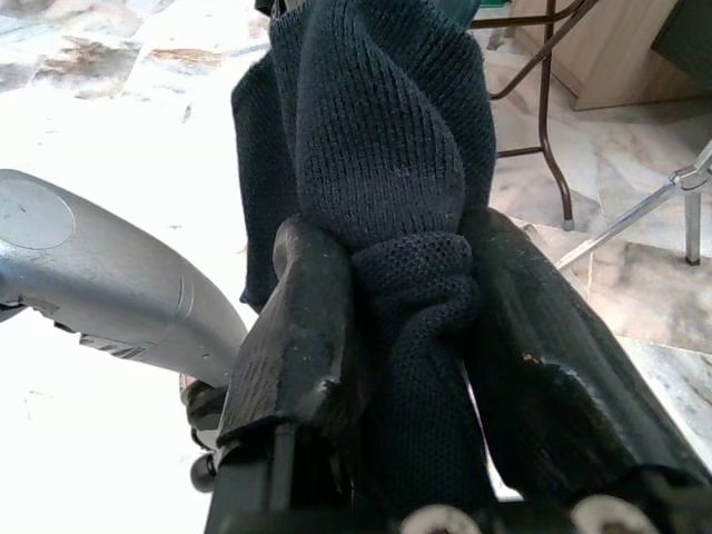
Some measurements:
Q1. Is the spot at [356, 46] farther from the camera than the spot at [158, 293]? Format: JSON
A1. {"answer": false}

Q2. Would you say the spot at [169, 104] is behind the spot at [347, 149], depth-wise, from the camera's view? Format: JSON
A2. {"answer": true}

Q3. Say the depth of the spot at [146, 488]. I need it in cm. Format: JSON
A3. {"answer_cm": 76.7}

